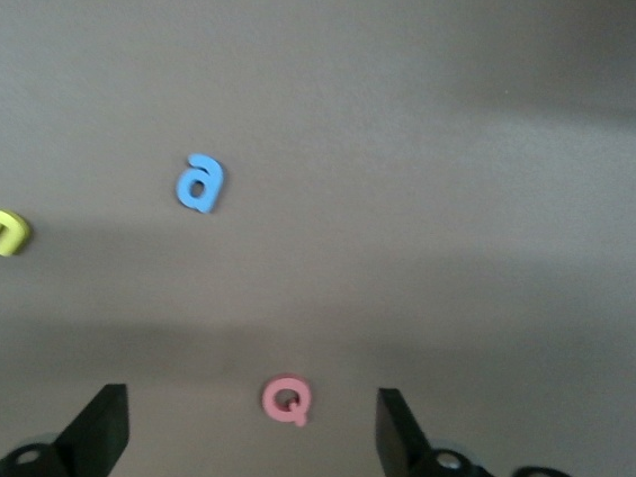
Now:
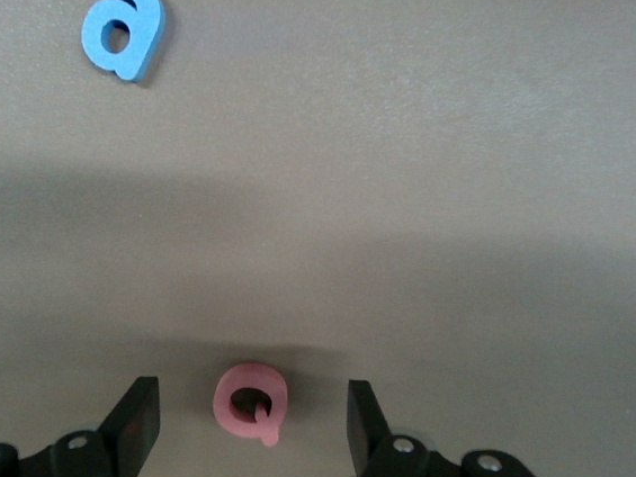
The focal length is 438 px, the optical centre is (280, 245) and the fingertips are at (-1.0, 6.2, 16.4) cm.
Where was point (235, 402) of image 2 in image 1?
[276, 399]
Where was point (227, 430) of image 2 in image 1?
[273, 416]
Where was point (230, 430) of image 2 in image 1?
[274, 416]
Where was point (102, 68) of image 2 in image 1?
[189, 206]
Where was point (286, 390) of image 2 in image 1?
[311, 388]
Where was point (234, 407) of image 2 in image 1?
[276, 402]
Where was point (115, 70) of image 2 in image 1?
[196, 207]
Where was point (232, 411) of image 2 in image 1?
[274, 404]
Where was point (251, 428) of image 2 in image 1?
[287, 414]
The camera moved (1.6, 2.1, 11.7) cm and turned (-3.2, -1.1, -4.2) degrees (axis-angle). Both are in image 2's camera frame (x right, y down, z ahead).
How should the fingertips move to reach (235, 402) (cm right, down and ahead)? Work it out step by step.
In image 1: (276, 399)
Lens distortion: small
Corrected for the turn = (276, 399) rotated by (3.2, 1.1, 4.2) degrees = (274, 372)
Disparity in x = 274 − 235 = 39 px
Pixels from centre = 274 − 280 = -6 px
Depth = (focal length × move right − pixels from centre × move ahead) ÷ disparity = (438 × 1.6 − (-6) × 11.7) ÷ 39 = (700.8 − (-70.2)) ÷ 39 = 771 ÷ 39 = 19.8 cm
Right of the camera = (x − centre x) × depth ÷ focal length = (235 − 280) × 19.8 ÷ 438 = -2.0 cm
Down from the camera = (y − centre y) × depth ÷ focal length = (402 − 245) × 19.8 ÷ 438 = 7.1 cm
From the fingertips = (right, down, depth) − fingertips = (-2.0, 7.1, 19.8) − (-1.0, 6.2, 16.4) = (-1.0, 0.9, 3.4) cm
Between the fingers? no
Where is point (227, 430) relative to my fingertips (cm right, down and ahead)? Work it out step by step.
In image 1: (273, 416)
Lens distortion: small
Corrected for the turn = (273, 416) rotated by (3.2, 1.1, 4.2) degrees = (270, 388)
Disparity in x = 270 − 227 = 43 px
Pixels from centre = 270 − 280 = -10 px
Depth = (focal length × move right − pixels from centre × move ahead) ÷ disparity = (438 × 1.6 − (-10) × 11.7) ÷ 43 = (700.8 − (-117)) ÷ 43 = 817.8 ÷ 43 = 19.0 cm
Right of the camera = (x − centre x) × depth ÷ focal length = (227 − 280) × 19.0 ÷ 438 = -2.3 cm
Down from the camera = (y − centre y) × depth ÷ focal length = (430 − 245) × 19.0 ÷ 438 = 8.0 cm
From the fingertips = (right, down, depth) − fingertips = (-2.3, 8.0, 19.0) − (-1.0, 6.2, 16.4) = (-1.3, 1.8, 2.6) cm
Between the fingers? no
